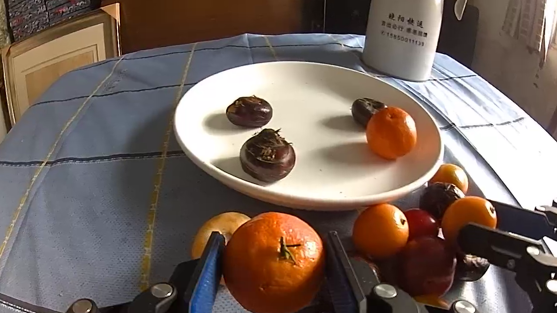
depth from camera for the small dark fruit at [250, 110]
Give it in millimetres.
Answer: 259 mm.
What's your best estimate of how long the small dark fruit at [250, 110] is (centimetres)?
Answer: 4.5 cm.
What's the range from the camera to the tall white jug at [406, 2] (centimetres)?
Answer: 34.7 cm.
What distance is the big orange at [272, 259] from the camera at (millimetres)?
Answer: 97 mm.
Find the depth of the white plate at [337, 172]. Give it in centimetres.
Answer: 21.9 cm.
